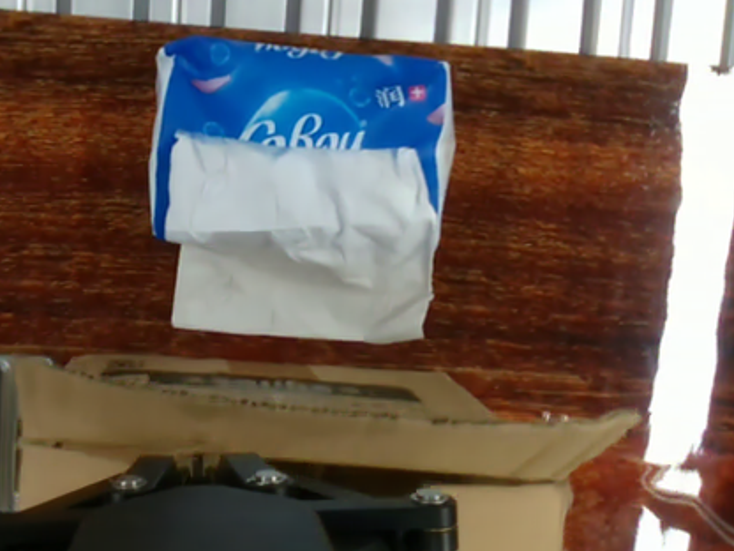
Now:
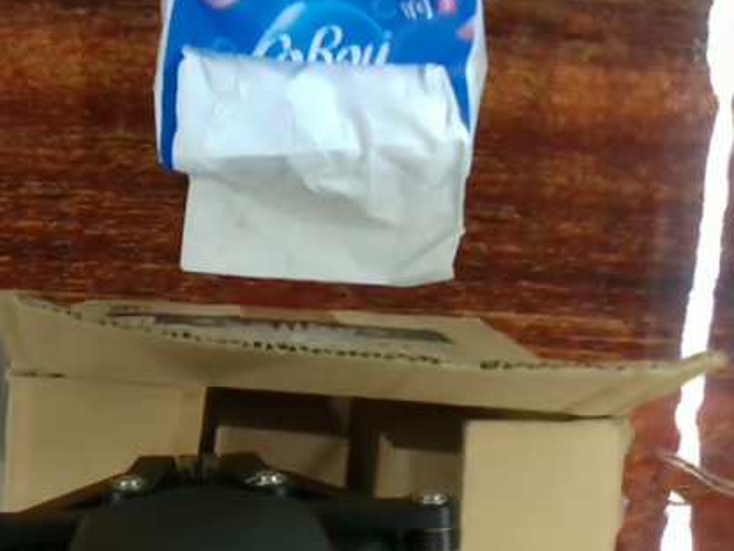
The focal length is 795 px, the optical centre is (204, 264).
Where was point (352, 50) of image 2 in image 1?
[330, 136]
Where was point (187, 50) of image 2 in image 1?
[180, 134]
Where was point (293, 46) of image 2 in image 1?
[277, 132]
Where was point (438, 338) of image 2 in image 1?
[406, 395]
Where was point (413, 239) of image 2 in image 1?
[387, 302]
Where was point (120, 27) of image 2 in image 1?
[118, 101]
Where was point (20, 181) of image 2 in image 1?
[23, 243]
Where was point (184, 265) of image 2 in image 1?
[175, 323]
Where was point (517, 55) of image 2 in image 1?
[486, 129]
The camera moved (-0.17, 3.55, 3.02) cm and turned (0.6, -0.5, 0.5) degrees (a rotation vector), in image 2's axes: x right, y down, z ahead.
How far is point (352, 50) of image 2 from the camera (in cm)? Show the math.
Same point in image 1: (330, 136)
Lens distortion: small
Without the rotation = (330, 136) rotated by (-0.6, 0.5, -0.5) degrees = (336, 143)
Disparity in y = 143 - 50 = 93 px
Pixels from centre = 143 - 264 = -121 px
Depth = (focal length * move down - pixels from centre * move ahead) / disparity = (795 * 3.55 - (-121) * 3.02) / 93 = (2822.25 - (-365.42)) / 93 = 3187.67 / 93 = 34.3 cm
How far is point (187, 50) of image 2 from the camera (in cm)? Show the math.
Same point in image 1: (180, 134)
Lens distortion: small
Without the rotation = (180, 134) rotated by (-0.6, 0.5, -0.5) degrees = (186, 143)
Disparity in y = 143 - 50 = 93 px
Pixels from centre = 143 - 264 = -121 px
Depth = (focal length * move down - pixels from centre * move ahead) / disparity = (795 * 3.55 - (-121) * 3.02) / 93 = (2822.25 - (-365.42)) / 93 = 3187.67 / 93 = 34.3 cm
